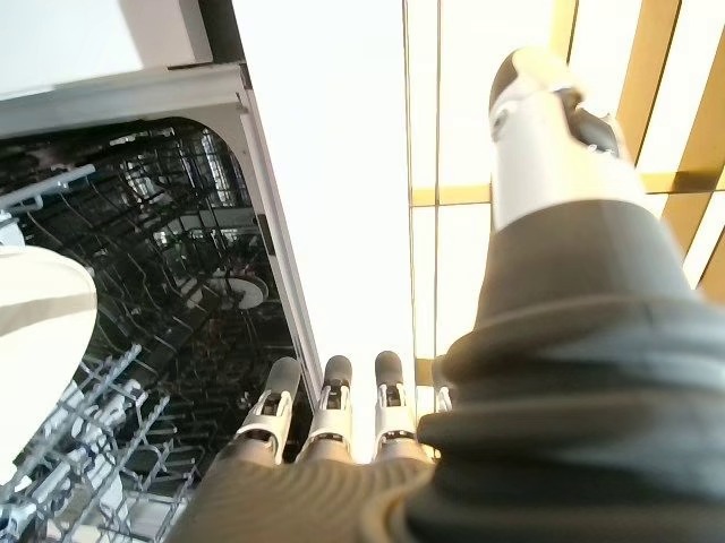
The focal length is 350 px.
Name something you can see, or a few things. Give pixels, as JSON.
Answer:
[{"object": "plate", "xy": [34, 341]}]

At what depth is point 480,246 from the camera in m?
0.71
